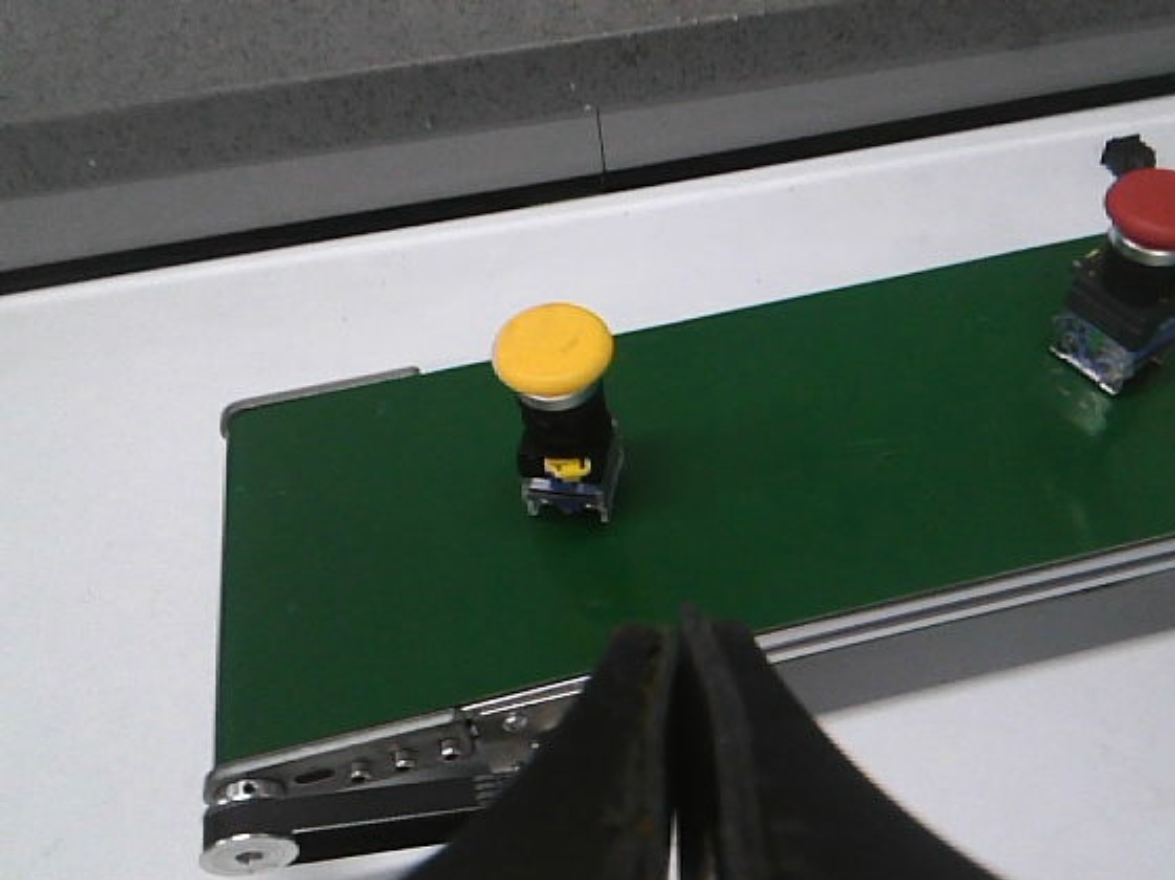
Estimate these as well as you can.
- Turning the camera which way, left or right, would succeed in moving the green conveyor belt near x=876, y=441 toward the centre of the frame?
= right
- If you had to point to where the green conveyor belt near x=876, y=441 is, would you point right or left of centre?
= right
